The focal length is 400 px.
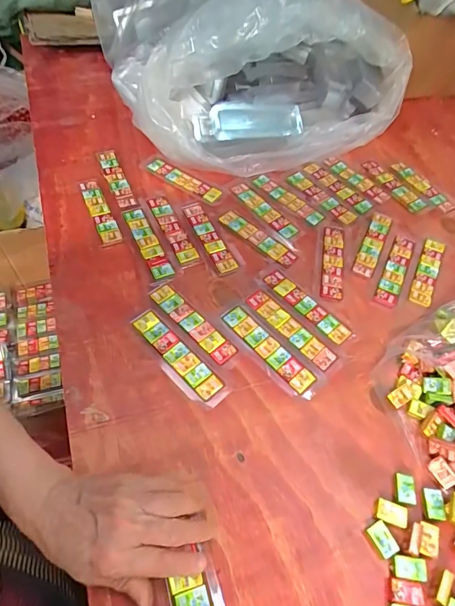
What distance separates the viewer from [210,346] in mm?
434

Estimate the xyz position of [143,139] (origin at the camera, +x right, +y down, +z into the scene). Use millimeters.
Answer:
(-129, -250, 612)

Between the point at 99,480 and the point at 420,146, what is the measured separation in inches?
27.76

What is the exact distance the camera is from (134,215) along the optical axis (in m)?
0.54

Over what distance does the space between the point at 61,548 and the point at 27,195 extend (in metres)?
1.20

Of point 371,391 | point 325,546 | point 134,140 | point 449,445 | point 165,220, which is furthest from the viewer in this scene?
point 134,140

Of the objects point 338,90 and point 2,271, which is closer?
point 338,90

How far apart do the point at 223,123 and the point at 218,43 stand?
0.10 m

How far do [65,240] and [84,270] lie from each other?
0.06 metres

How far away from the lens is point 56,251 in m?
0.51

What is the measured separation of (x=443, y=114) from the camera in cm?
75.2

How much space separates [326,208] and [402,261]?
0.419ft

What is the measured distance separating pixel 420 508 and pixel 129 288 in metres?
0.37

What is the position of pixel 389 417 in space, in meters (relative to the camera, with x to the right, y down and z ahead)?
(0.167, 0.119, 0.415)

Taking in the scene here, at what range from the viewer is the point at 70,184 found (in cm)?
56.6

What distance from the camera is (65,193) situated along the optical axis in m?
0.56

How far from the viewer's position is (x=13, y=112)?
137.1 centimetres

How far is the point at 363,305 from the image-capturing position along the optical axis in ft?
1.61

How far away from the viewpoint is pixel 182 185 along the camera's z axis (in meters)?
0.57

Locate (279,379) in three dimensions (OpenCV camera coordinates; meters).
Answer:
(0.055, 0.081, 0.422)

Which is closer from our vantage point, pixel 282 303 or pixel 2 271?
pixel 282 303

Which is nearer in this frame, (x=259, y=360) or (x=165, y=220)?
(x=259, y=360)

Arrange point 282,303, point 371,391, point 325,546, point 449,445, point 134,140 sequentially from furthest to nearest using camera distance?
point 134,140 → point 282,303 → point 371,391 → point 449,445 → point 325,546
